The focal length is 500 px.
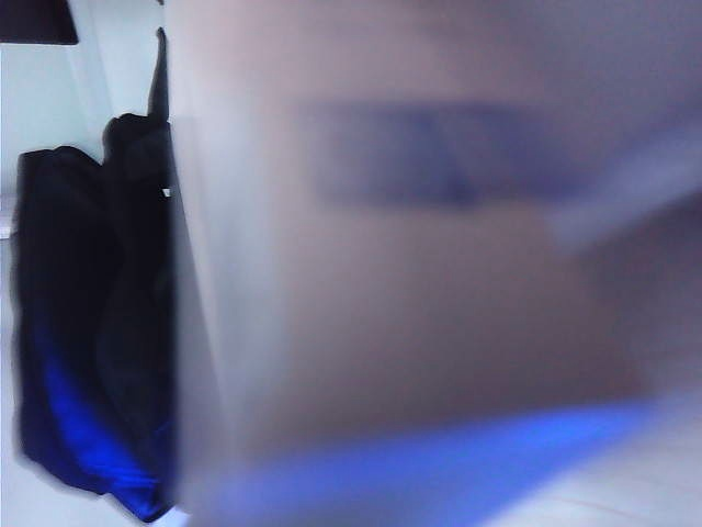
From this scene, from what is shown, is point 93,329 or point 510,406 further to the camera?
point 93,329

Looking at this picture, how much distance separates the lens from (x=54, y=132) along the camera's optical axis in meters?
0.702

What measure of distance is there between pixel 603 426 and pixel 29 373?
1.147ft

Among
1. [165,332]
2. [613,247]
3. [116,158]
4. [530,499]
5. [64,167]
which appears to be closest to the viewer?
[613,247]

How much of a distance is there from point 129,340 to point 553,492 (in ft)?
0.811

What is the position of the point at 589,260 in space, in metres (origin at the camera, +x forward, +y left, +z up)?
(0.115, -0.053, 0.000)

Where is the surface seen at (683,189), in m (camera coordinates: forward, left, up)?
(0.092, -0.060, 0.013)

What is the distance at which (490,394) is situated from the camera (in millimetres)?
118

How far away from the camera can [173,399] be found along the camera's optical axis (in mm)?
302

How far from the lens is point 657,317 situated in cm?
10.1

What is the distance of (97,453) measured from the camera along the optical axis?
373mm

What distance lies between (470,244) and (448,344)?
2.6 cm

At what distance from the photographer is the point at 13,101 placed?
24.86 inches

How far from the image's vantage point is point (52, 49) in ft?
1.926

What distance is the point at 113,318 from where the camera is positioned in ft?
0.989

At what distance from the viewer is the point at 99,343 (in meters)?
0.303

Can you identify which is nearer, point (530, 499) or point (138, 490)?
point (530, 499)

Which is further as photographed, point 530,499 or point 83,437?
point 83,437

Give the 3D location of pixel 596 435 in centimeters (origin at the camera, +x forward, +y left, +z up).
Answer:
(11.9, -5.7, -4.1)

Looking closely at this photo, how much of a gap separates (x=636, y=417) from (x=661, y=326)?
0.075 feet

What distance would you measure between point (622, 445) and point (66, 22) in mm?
500

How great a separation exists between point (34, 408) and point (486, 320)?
0.326 meters

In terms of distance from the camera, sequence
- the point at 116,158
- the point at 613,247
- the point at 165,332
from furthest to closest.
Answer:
the point at 116,158
the point at 165,332
the point at 613,247
